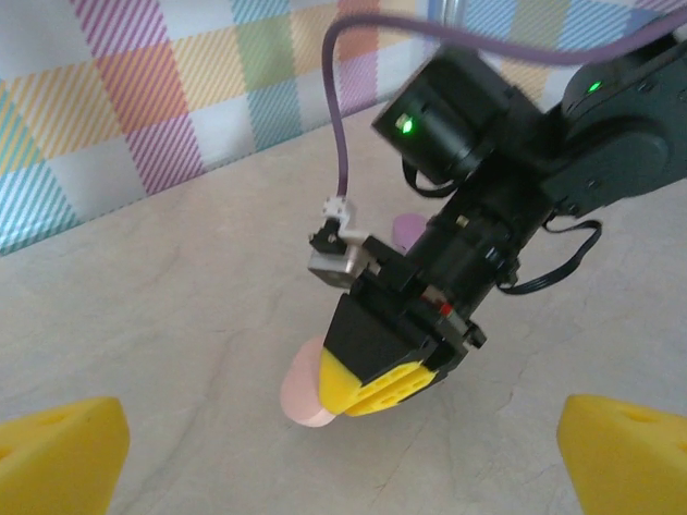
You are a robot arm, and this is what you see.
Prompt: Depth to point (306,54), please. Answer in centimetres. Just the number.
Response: 63.6

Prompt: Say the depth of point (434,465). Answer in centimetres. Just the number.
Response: 30.3

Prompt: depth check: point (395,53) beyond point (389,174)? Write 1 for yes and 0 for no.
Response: 1

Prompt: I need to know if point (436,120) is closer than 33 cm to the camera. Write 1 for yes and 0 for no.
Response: 1

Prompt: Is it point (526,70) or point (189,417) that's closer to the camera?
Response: point (189,417)

